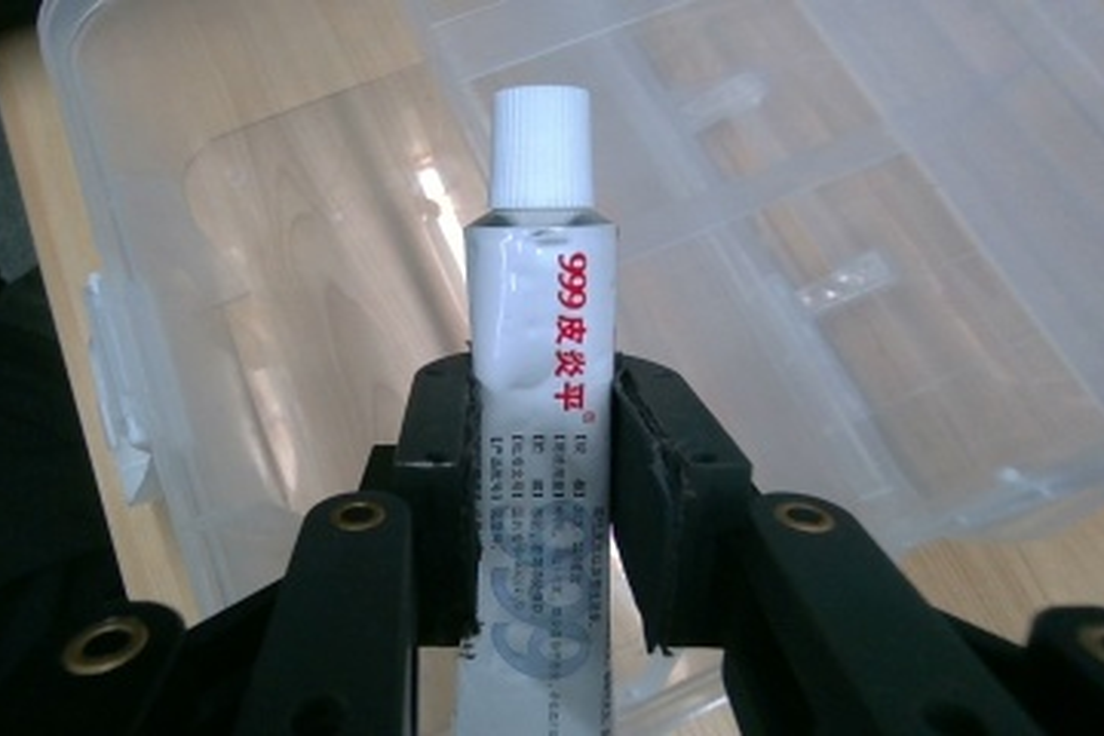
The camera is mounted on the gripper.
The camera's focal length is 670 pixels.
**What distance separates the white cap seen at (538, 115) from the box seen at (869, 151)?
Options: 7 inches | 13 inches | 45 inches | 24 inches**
13 inches

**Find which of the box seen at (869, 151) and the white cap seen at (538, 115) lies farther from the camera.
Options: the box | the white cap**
the box

